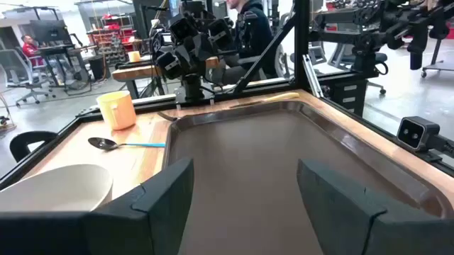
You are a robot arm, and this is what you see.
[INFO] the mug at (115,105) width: 3.2 inches
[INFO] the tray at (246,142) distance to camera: 19.1 inches
